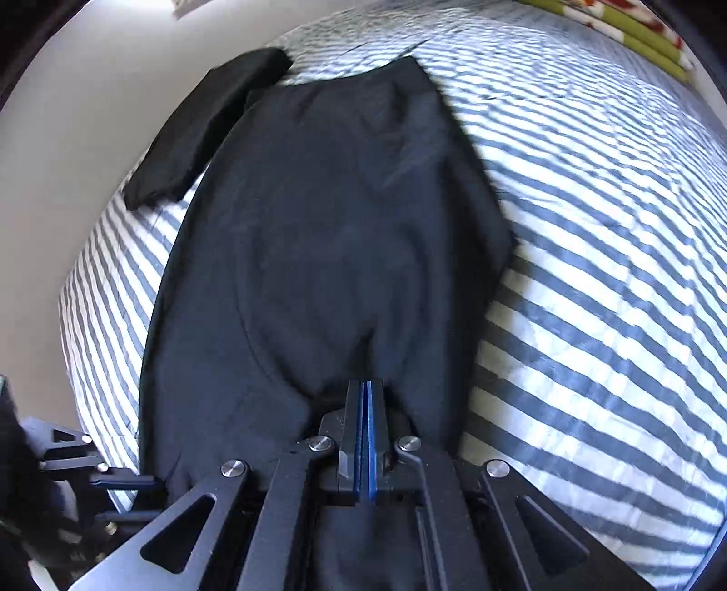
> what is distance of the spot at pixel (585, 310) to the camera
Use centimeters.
About 12.1 centimeters
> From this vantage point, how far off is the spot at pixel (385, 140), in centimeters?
About 16.5 centimeters
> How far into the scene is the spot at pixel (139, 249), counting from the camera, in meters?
About 0.241 meters
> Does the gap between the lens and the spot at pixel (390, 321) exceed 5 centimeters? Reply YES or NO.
YES
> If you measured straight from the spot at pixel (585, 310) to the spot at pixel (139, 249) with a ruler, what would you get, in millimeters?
About 415 millimeters
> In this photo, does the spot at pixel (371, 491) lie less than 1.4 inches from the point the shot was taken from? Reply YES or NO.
NO
